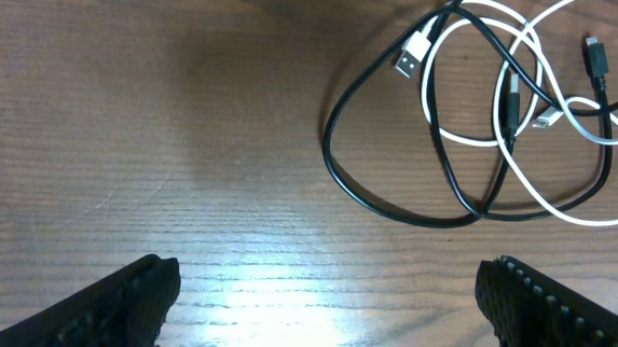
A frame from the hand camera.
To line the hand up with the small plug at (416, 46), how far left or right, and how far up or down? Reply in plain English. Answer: 0.053 meters to the right and 0.037 meters up in the gripper frame.
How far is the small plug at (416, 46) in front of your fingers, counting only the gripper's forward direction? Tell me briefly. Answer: Something like 0.148 meters.
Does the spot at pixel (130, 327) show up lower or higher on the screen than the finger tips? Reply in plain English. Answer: The spot at pixel (130, 327) is lower in the picture.
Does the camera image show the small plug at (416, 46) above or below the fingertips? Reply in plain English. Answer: In the camera image, the small plug at (416, 46) is above the fingertips.
